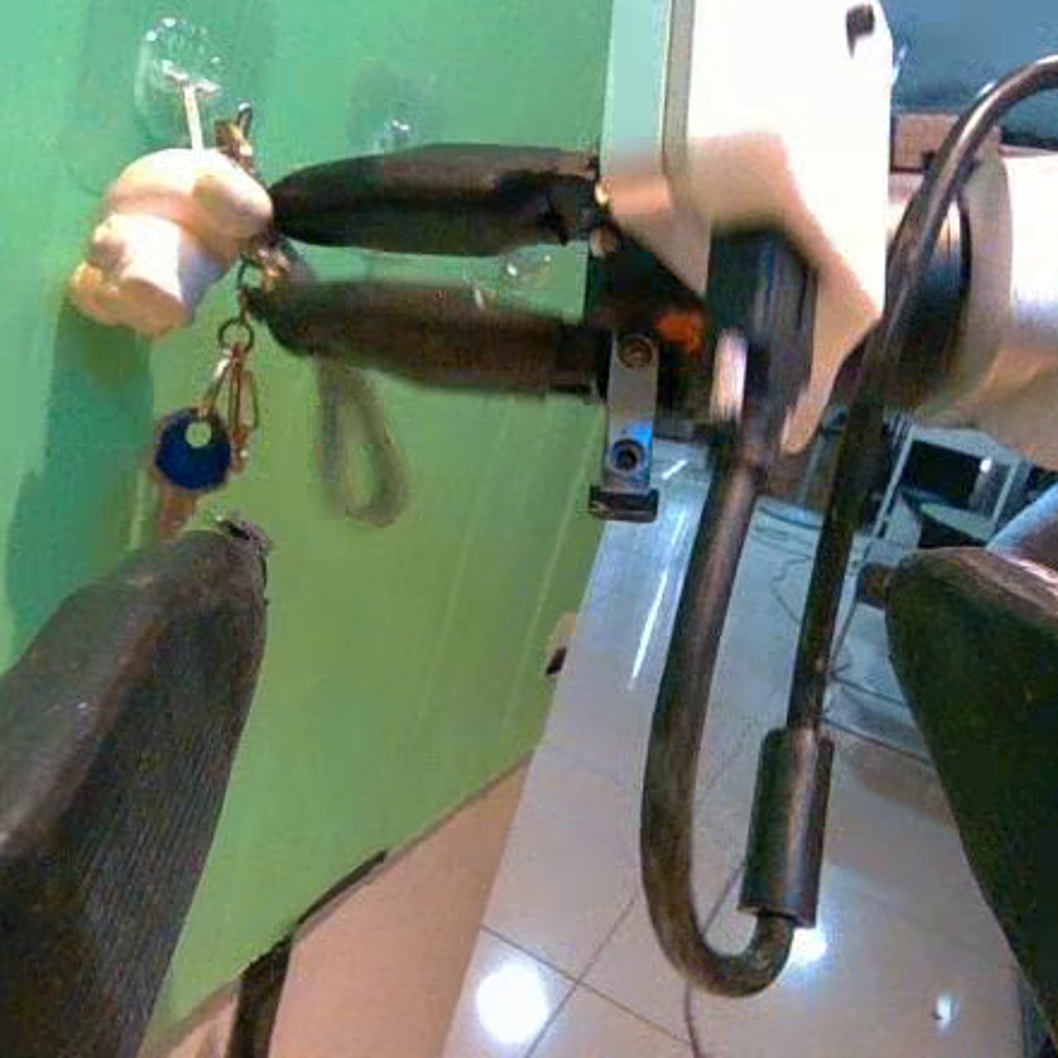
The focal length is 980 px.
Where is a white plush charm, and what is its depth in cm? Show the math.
Location: (188, 212)
Edges: (108, 193), (214, 282)
Apparent span = √((214 - 108)² + (282 - 193)²) = 138 px
Physical span ≈ 2.8 cm
Depth = focal length · physical span / apparent span = 980 · 2.8 / 138 = 19.9 cm
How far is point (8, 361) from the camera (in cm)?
21.4
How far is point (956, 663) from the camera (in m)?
0.091
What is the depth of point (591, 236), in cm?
18.6
